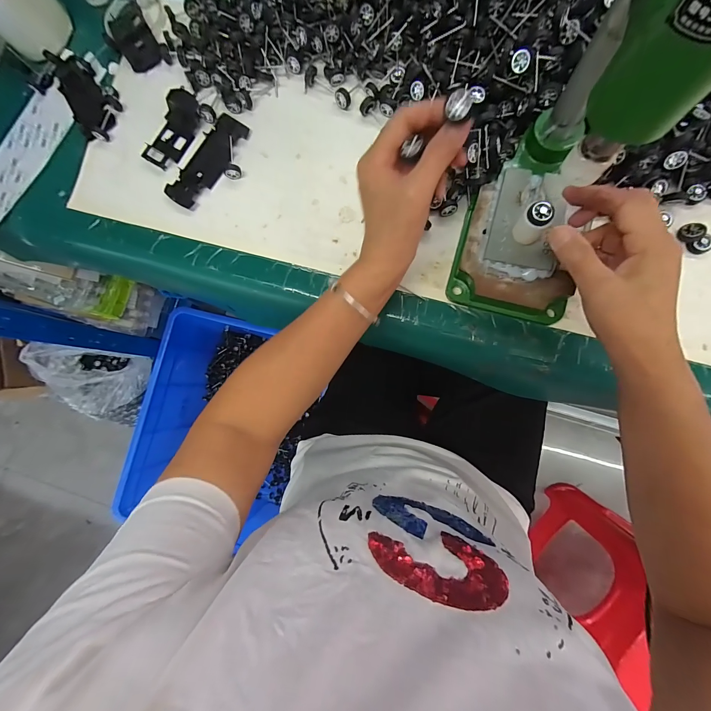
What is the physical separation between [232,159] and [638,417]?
0.493 m

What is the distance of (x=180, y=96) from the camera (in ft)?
1.322

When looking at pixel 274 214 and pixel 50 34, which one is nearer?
pixel 274 214

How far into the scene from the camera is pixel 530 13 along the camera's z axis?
0.297m

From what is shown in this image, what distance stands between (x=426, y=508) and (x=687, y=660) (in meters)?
0.191

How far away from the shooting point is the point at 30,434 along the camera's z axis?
132.0 centimetres

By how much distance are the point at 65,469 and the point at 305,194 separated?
1566 mm

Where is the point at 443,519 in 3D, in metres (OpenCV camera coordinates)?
(0.079, 0.148, 0.290)

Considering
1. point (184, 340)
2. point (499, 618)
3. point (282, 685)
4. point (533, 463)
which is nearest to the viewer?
point (282, 685)

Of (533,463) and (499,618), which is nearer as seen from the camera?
(499,618)

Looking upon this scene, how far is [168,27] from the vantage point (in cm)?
42.2

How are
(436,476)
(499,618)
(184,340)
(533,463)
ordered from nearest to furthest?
(499,618), (436,476), (533,463), (184,340)

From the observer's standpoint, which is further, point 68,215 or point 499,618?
point 68,215

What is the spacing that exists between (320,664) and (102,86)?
66.0 cm

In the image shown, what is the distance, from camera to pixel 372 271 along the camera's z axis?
0.899 ft

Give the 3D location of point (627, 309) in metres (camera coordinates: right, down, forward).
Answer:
(0.195, -0.033, 0.231)

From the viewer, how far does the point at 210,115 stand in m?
0.402

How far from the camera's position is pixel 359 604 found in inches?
7.44

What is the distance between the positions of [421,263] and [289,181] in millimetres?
189

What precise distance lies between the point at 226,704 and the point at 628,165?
1.637 feet

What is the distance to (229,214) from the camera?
395 mm

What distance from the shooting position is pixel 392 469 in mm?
385

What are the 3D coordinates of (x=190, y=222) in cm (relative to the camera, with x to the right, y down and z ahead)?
(-20.1, -16.2, 39.4)
